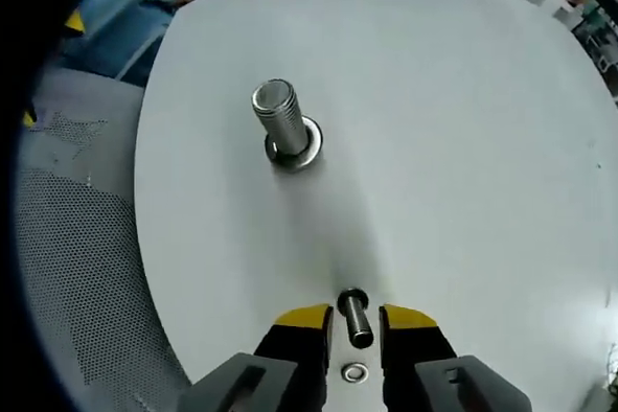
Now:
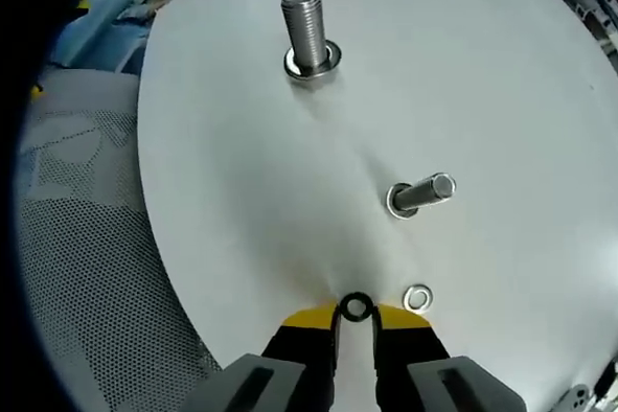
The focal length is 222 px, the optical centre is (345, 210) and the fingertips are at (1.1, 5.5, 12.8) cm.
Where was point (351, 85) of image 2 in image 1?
[336, 158]
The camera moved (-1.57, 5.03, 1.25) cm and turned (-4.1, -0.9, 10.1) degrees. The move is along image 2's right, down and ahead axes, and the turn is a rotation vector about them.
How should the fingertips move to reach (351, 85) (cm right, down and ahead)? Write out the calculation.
Match in image 1: (336, 158)
Lens distortion: too large to triangulate
Estimated depth ≈ 13.4 cm
Right of the camera ≈ 0.4 cm
Down from the camera ≈ -8.5 cm
From the fingertips = (right, down, depth) − fingertips = (0.4, -8.5, 13.4) − (1.1, 5.5, 12.8) = (-0.7, -14.0, 0.6) cm
Would the fingertips close on that exact spot? no
